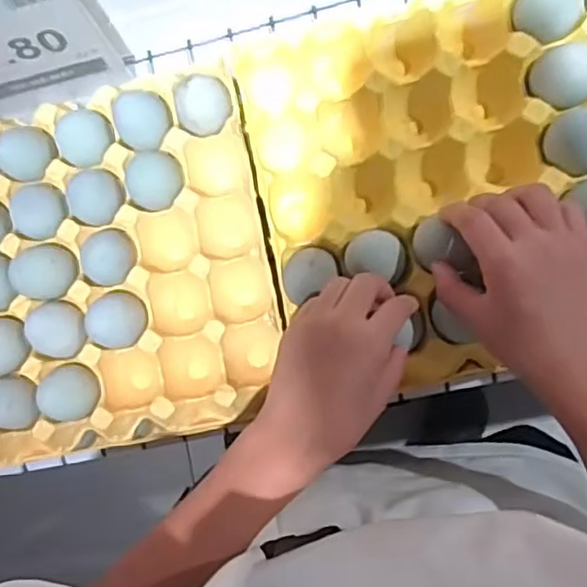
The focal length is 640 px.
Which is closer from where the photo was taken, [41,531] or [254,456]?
[254,456]

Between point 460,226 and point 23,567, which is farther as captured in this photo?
point 23,567

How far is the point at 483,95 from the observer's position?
51.0 cm

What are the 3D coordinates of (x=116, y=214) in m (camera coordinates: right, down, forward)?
(-0.138, -0.061, 0.493)

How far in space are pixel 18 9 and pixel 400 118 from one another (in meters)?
0.288

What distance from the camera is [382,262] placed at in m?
0.456

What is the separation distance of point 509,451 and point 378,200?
0.240 meters

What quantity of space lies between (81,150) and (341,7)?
0.265 m

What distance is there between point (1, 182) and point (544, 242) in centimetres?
39.2

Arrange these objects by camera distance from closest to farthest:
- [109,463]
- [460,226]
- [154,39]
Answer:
[460,226], [154,39], [109,463]

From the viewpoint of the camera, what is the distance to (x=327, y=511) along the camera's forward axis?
433 millimetres

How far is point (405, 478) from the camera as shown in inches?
18.68

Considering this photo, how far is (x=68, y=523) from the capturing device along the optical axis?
1363mm

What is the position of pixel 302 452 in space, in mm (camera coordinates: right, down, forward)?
(5, 90, 360)

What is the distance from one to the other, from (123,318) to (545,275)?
283 millimetres

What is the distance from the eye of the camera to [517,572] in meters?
0.294

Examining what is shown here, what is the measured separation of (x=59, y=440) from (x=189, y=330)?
13.7cm

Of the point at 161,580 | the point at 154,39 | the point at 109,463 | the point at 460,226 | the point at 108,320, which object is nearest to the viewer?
the point at 161,580

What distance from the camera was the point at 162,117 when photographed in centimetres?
50.5

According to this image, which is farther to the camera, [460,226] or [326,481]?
[326,481]

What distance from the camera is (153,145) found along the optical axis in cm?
50.4

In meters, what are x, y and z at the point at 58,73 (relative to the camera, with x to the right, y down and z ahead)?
(-0.201, -0.186, 0.545)

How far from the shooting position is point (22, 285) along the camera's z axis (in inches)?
18.54
